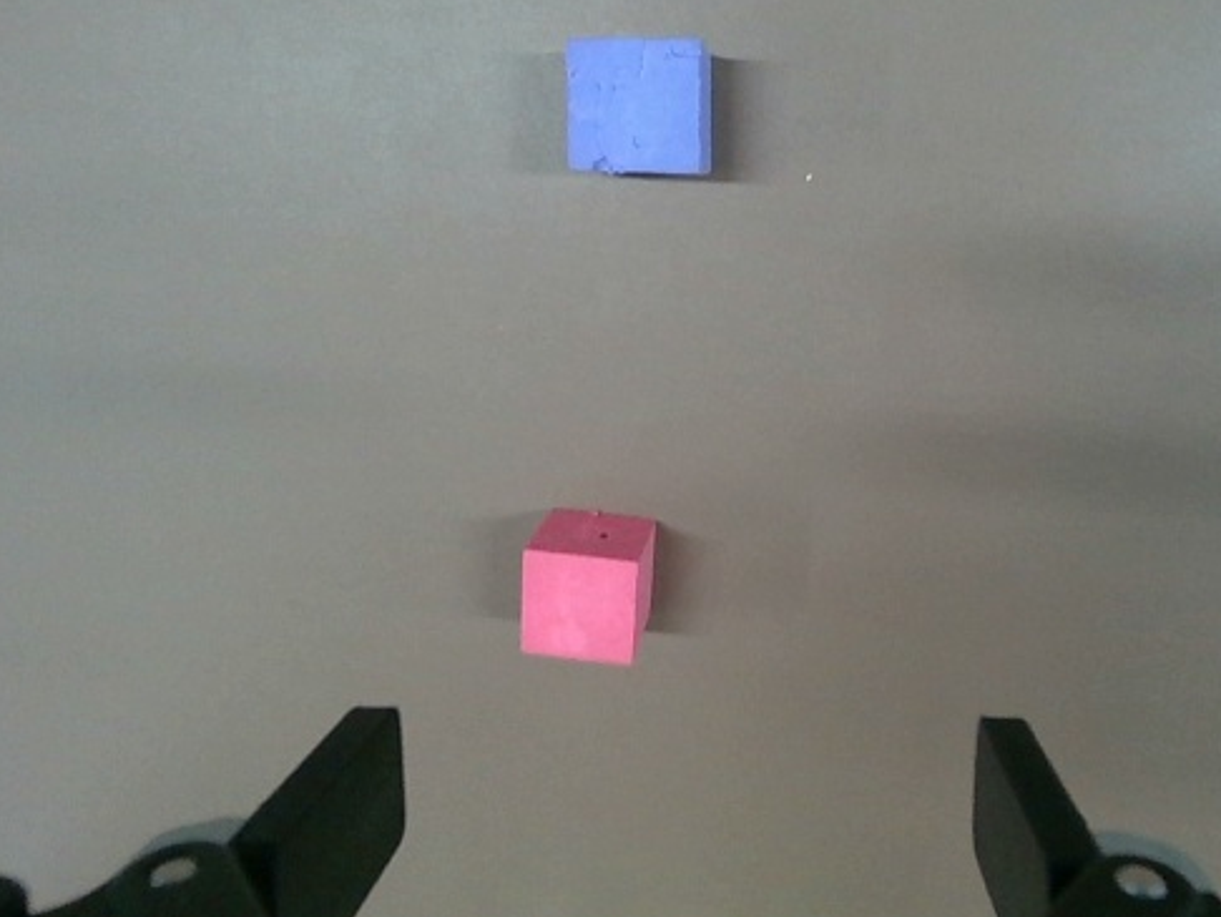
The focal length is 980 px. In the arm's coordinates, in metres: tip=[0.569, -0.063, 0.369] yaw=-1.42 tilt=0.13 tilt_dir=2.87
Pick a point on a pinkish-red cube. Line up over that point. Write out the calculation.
Pinkish-red cube: pixel (589, 561)
Where the gripper would land: (767, 378)
Gap right in the picture ≈ -0.092 m
Gap up in the picture ≈ -0.084 m
Picture right, in the arm's axes = (cos(yaw), sin(yaw)) = (cos(-1.42), sin(-1.42)) = (0.150, -0.989)
Picture up, in the arm's axes = (-sin(yaw), cos(yaw)) = (0.989, 0.150)
Move = gap right · picture right + gap up · picture up = -0.092 · (0.150, -0.989) + (-0.084) · (0.989, 0.150) = (-0.097, 0.078) m
New position = tip + move = (0.569, -0.063) + (-0.097, 0.078) = (0.472, 0.015) m
Length of the move = √((-0.097)² + 0.078²) = 0.124 m
Already lined up (within 0.02 m)? 0.124 ≥ 0.02, so no
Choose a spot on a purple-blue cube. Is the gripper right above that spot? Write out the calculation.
Purple-blue cube: pixel (634, 89)
Where the gripper would land: (767, 378)
Gap right in the picture ≈ -0.056 m
Gap up in the picture ≈ 0.145 m
Picture right, in the arm's axes = (cos(yaw), sin(yaw)) = (cos(-1.42), sin(-1.42)) = (0.150, -0.989)
Picture up, in the arm's axes = (-sin(yaw), cos(yaw)) = (0.989, 0.150)
Move = gap right · picture right + gap up · picture up = -0.056 · (0.150, -0.989) + 0.145 · (0.989, 0.150) = (0.135, 0.077) m
New position = tip + move = (0.569, -0.063) + (0.135, 0.077) = (0.704, 0.014) m
Length of the move = √(0.135² + 0.077²) = 0.155 m
Lined up (within 0.02 m)? 0.155 ≥ 0.02, so no
